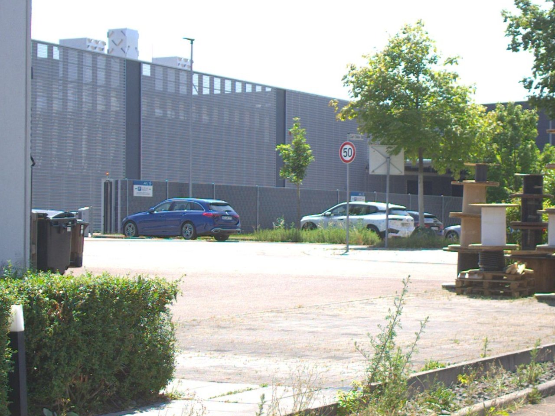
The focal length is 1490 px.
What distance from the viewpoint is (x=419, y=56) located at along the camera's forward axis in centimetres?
4562

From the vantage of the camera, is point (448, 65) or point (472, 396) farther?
point (448, 65)

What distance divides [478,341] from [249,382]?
4791mm

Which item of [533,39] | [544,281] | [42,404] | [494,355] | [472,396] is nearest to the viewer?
[42,404]

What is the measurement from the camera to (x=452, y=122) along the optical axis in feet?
145

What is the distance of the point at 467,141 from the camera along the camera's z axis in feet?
148

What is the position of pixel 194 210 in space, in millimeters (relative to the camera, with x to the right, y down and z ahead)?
(-2867, 92, 51105)

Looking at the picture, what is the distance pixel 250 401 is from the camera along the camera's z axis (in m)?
10.2

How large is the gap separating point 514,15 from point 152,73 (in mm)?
42928

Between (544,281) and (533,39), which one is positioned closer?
(544,281)

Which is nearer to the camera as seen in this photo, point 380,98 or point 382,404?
point 382,404

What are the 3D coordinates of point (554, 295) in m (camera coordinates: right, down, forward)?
(4.30, 1.35, 23.20)

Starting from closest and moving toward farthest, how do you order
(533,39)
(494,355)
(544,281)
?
1. (494,355)
2. (544,281)
3. (533,39)

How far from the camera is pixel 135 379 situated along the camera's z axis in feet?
32.1

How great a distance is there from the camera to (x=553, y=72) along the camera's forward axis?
37157mm

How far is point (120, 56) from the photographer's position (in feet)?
246

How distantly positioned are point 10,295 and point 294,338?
7.40 m

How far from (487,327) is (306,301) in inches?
184

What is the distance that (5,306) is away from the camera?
828 centimetres

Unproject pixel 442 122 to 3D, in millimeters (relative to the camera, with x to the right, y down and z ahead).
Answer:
(5260, -2697, 47664)

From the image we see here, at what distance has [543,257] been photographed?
2438 centimetres

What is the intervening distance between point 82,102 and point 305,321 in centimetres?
5545

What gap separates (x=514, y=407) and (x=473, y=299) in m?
11.6
